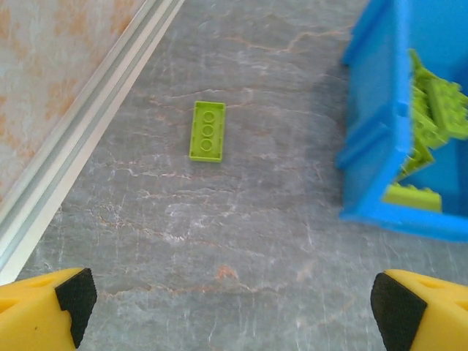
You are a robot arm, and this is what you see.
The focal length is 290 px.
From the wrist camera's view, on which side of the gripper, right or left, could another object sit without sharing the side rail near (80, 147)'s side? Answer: right
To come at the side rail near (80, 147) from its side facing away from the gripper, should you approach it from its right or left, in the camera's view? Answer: left
